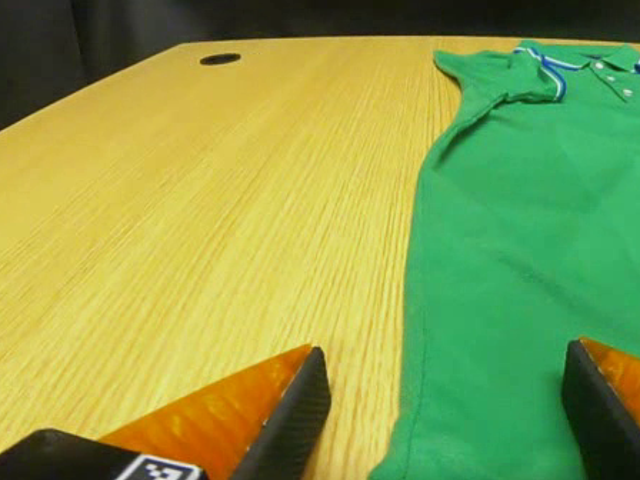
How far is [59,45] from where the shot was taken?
0.66m

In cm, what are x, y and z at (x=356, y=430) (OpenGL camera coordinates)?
(0.8, -7.2, -14.0)

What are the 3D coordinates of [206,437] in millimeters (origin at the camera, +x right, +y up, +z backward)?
(-31, -57, -104)

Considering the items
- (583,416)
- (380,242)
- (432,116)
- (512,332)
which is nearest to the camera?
(583,416)

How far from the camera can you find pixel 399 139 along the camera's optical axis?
29.7 centimetres

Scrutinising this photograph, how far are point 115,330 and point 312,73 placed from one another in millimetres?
361

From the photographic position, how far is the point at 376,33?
0.65m

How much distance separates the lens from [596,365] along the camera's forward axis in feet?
0.37

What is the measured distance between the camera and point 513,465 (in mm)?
115

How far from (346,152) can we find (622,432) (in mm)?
243

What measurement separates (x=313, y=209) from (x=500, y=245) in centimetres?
9.9

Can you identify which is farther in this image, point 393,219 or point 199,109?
point 199,109

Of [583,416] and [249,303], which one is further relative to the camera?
[249,303]

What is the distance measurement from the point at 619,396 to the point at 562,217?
0.443 feet

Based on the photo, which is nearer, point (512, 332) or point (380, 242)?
point (512, 332)

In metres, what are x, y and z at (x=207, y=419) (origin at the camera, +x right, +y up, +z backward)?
(-0.032, -0.055, -0.112)

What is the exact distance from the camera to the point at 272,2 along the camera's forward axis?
649 mm

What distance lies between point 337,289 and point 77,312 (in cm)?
12.3

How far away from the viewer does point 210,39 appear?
2.364 feet

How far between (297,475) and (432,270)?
11.2 centimetres

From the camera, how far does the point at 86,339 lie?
0.18 m

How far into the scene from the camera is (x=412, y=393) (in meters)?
0.14

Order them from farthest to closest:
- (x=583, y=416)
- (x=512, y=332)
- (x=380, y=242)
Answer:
(x=380, y=242) > (x=512, y=332) > (x=583, y=416)
